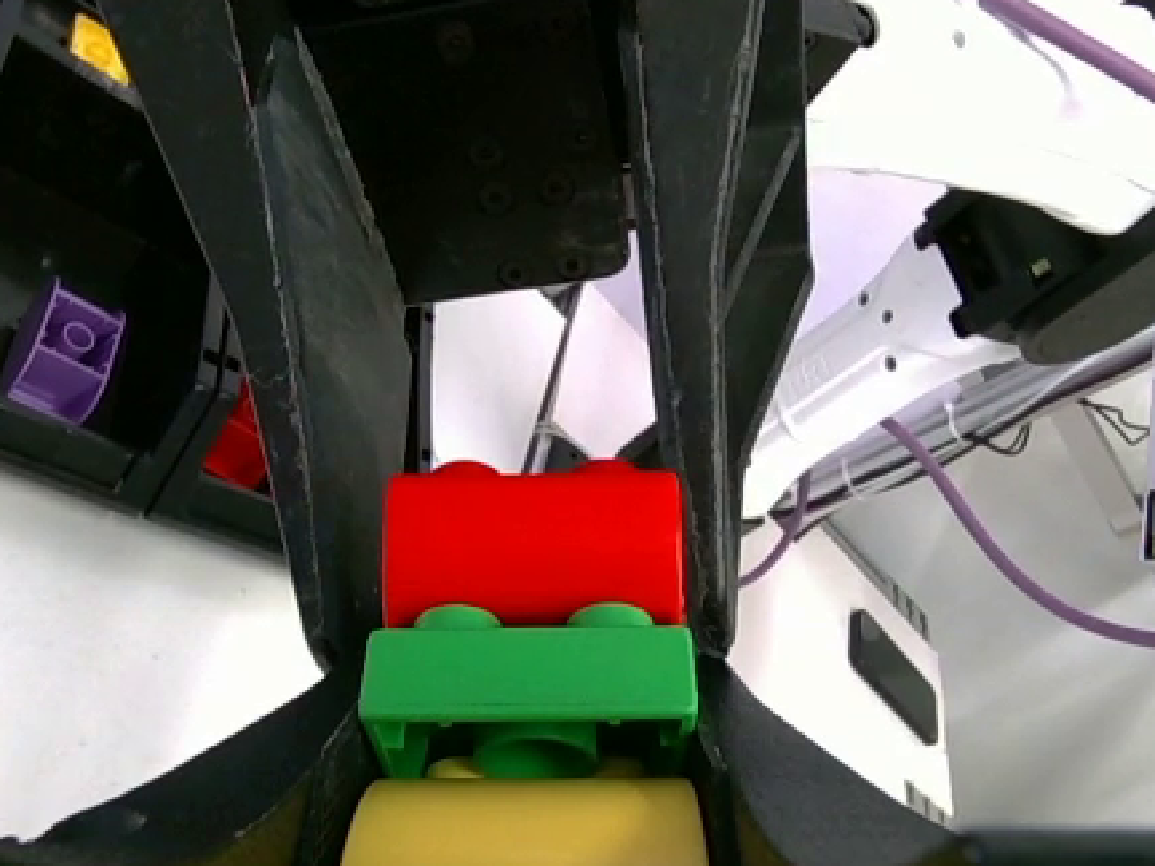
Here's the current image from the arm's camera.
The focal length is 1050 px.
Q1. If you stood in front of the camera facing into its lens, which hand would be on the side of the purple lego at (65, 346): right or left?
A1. right

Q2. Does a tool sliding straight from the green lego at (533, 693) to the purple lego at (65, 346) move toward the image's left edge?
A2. yes

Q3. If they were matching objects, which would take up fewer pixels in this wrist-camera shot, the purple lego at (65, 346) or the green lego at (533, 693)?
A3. the purple lego

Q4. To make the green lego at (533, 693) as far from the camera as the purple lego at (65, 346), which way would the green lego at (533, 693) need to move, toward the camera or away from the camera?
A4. away from the camera

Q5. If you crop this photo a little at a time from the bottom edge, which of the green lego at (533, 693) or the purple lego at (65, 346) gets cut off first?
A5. the green lego

